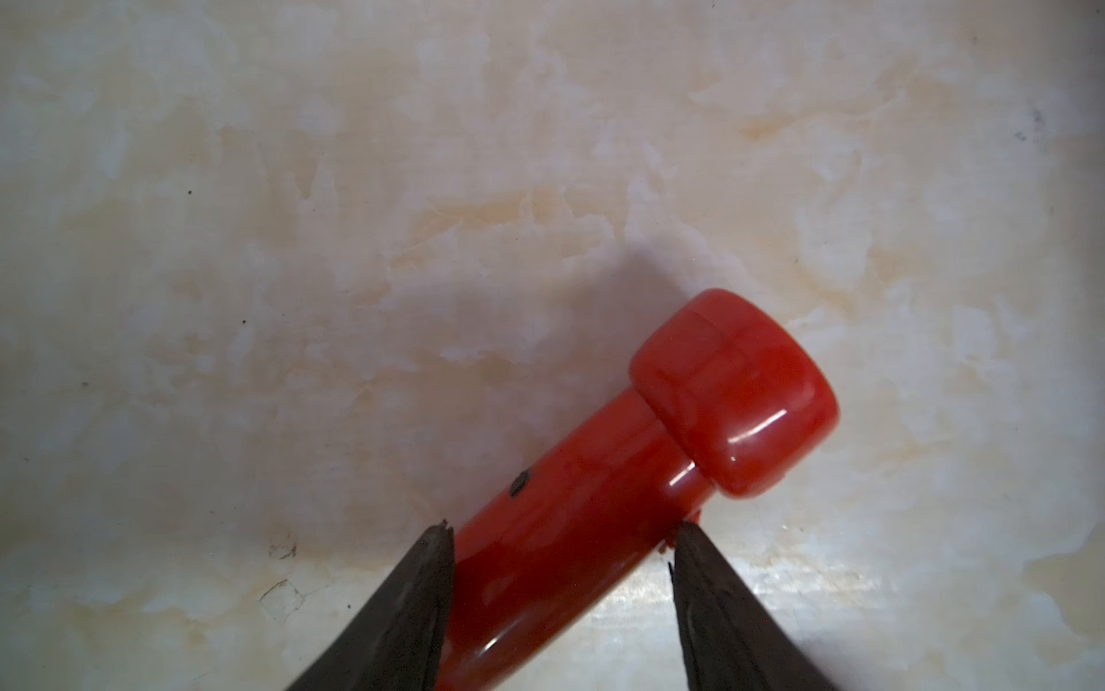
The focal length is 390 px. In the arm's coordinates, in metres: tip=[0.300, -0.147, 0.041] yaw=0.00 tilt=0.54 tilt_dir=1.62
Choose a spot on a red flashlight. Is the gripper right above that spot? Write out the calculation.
Red flashlight: at (727, 406)
Spot straight below the gripper: (556, 551)
Gap right in the image ~ 0.038 m
Gap up in the image ~ 0.034 m
Image right, in the arm's axes = (cos(yaw), sin(yaw)) = (cos(0.00), sin(0.00)) = (1.000, 0.000)
Image up, in the arm's axes = (-sin(yaw), cos(yaw)) = (0.000, 1.000)
Move = gap right * image right + gap up * image up = 0.038 * (1.000, 0.000) + 0.034 * (0.000, 1.000) = (0.038, 0.034) m
Goal = tip + move = (0.300, -0.147) + (0.038, 0.034) = (0.338, -0.113) m
Distance to move = sqrt(0.038**2 + 0.034**2) = 0.051 m
Lined up (within 0.02 m)? 0.051 >= 0.02, so no
